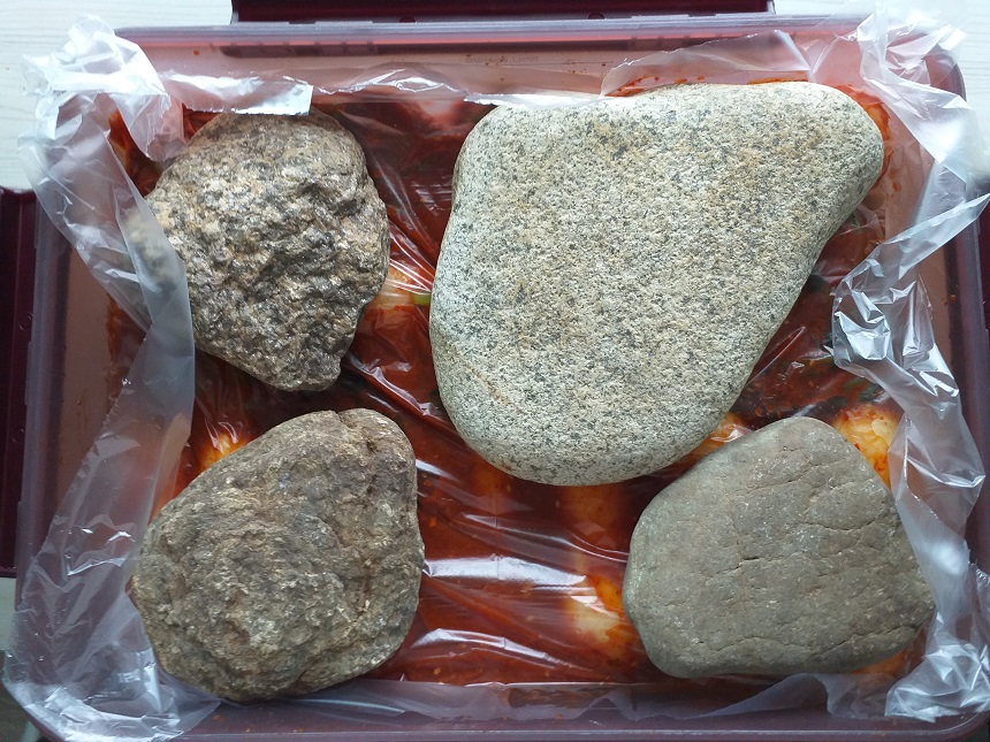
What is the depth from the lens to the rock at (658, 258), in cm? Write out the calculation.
Opposite edges: (452, 176), (880, 176)
True size across the view ≈ 19.4 cm
Size in the image = 880 - 452 = 428 px
Focal length ≈ 740 px
Distance from the camera = focal length * true size / size in the image = 740 * 19.4 / 428 = 33.5 cm
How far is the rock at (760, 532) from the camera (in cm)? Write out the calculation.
Opposite edges: (623, 590), (930, 590)
True size across the view ≈ 13.7 cm
Size in the image = 930 - 623 = 307 px
Distance from the camera = focal length * true size / size in the image = 740 * 13.7 / 307 = 33.0 cm
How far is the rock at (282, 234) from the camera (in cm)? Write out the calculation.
Opposite edges: (280, 114), (282, 390)
True size across the view ≈ 12.9 cm
Size in the image = sqrt((282 - 280)^2 + (390 - 114)^2) = 276 px
Distance from the camera = focal length * true size / size in the image = 740 * 12.9 / 276 = 34.6 cm
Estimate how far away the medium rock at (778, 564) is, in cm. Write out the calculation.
Opposite edges: (622, 600), (933, 602)
True size across the view ≈ 13.9 cm
Size in the image = sqrt((933 - 622)^2 + (602 - 600)^2) = 311 px
Distance from the camera = focal length * true size / size in the image = 740 * 13.9 / 311 = 33.1 cm
